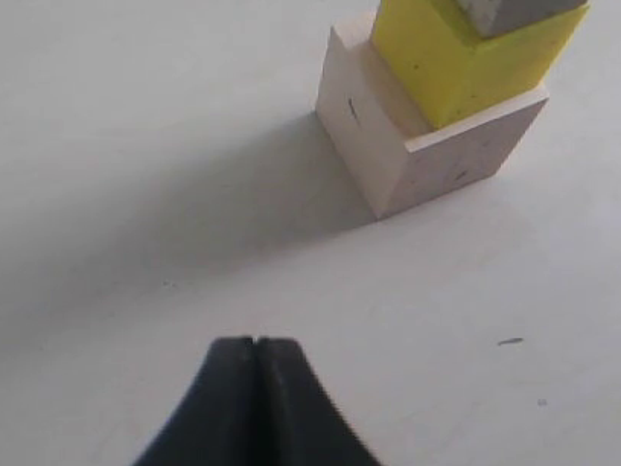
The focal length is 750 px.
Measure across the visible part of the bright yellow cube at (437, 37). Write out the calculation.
Actual span ~ 8.2 cm
Edge pixels: (378, 14), (542, 78)
Span in the image = sqrt((542 - 378)**2 + (78 - 14)**2) = 176 px
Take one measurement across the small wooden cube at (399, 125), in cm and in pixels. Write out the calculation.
Actual span ~ 10.7 cm
Edge pixels: (320, 92), (498, 167)
Span in the image = sqrt((498 - 320)**2 + (167 - 92)**2) = 193 px
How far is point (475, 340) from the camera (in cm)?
38.8
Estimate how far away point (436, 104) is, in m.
0.34
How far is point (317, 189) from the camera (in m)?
0.42
